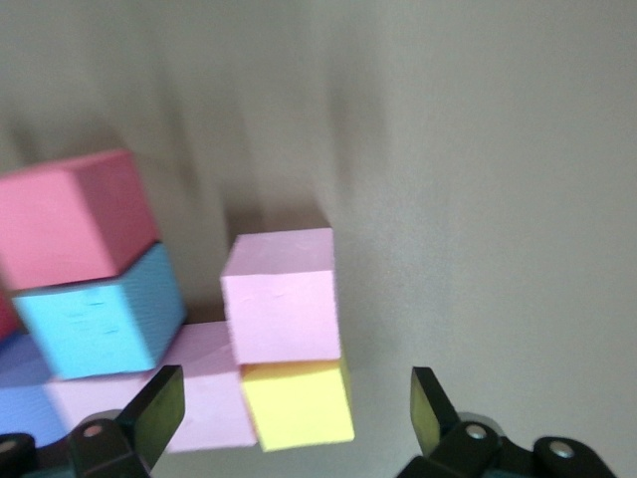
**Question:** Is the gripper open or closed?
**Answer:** open

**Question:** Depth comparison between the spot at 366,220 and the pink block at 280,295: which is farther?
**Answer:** The spot at 366,220.

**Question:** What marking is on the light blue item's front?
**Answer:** It has some faint, small darker marks on its front face.

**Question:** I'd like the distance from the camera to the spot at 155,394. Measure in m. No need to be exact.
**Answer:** Roughly 0.13 metres.

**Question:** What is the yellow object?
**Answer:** a cube-shaped block

